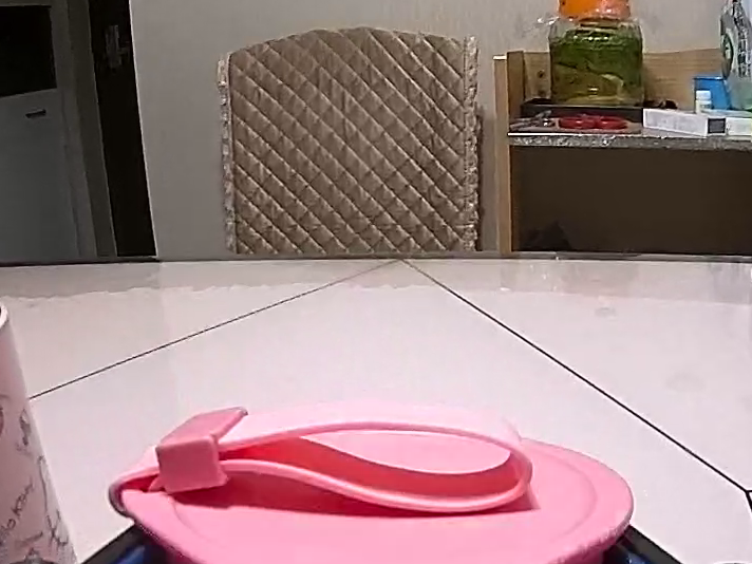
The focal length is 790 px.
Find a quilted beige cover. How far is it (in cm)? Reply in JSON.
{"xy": [353, 130], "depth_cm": 120.6}
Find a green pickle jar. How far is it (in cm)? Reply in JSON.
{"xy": [593, 35], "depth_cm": 106.5}
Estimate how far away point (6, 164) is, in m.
2.619
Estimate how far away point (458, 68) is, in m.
1.155
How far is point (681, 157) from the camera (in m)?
1.144
